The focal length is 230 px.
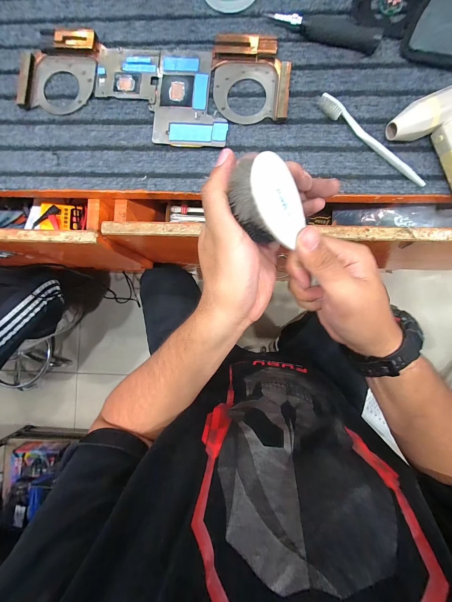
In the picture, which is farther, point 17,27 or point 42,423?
point 42,423

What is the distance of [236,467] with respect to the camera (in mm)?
210

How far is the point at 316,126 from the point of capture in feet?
0.961

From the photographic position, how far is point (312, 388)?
341mm

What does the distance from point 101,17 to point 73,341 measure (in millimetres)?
1154

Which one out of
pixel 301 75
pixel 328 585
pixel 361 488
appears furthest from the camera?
pixel 301 75

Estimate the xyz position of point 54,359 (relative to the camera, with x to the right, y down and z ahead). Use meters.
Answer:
(-0.812, 0.278, 1.087)

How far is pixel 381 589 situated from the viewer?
5.84 inches

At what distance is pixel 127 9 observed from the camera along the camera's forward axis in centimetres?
30.9

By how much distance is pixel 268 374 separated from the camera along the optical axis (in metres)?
0.359

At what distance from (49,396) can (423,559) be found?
1.443 metres

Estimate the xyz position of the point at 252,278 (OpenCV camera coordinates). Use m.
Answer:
(0.019, -0.016, 0.168)

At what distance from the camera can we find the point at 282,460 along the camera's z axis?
0.238 m

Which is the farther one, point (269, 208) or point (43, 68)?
point (43, 68)

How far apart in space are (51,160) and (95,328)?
0.973 m

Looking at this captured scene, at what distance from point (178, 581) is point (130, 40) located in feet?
1.840

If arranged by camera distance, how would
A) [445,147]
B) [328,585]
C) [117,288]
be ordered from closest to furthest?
[328,585]
[445,147]
[117,288]

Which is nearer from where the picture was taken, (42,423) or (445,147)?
(445,147)

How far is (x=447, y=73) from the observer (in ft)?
0.917

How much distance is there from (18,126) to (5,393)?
1.289 metres

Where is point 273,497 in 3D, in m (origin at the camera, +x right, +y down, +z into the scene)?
(0.043, 0.176, 0.206)

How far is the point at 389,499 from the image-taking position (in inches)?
7.59

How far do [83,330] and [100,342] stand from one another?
0.105 meters
